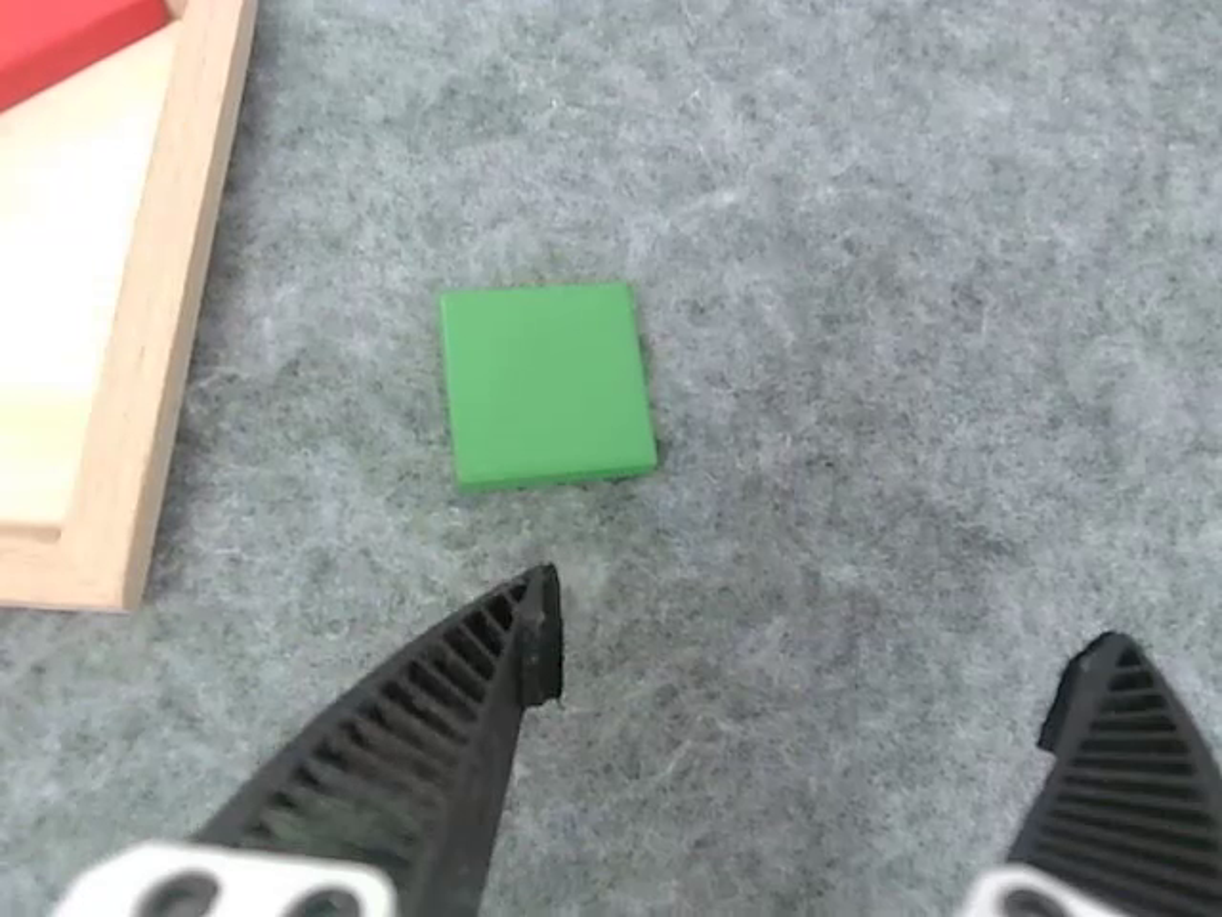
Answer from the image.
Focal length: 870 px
Measured across, the green square comes to 4 centimeters.
Looking through the camera, the green square is about 16 centimeters away.
The estimated depth of the tray from the camera is 15 centimeters.
From the tray at (161, 325) to the green square at (547, 383) it is 7 centimeters.
